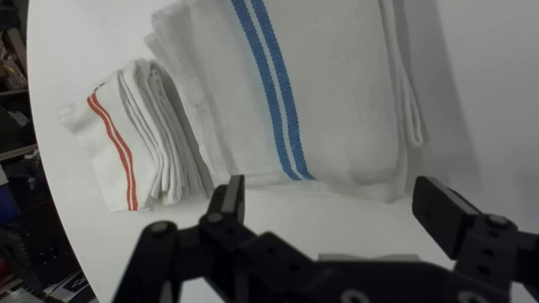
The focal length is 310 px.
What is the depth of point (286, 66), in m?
0.203
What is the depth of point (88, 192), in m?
0.514
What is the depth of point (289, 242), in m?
0.300
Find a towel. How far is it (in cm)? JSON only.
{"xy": [285, 67], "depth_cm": 20.4}
